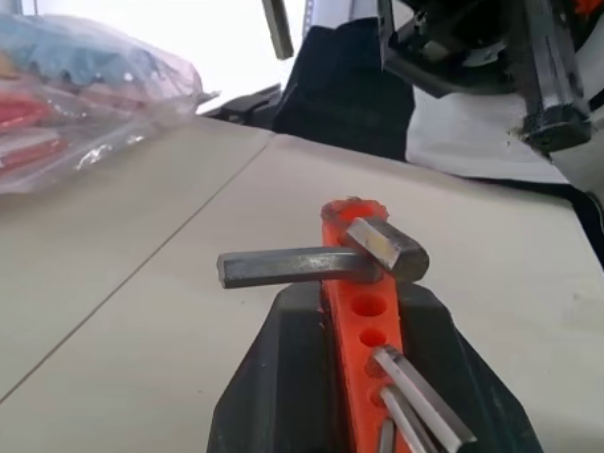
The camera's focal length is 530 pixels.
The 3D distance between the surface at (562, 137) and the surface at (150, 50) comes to 64.0 centimetres.
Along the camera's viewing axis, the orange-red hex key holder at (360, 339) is 6.9 centimetres out.
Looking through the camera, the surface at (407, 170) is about 69.1 centimetres away.
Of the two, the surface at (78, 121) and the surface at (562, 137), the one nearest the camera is the surface at (562, 137).
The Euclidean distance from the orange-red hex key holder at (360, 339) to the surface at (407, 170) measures 64.2 centimetres.
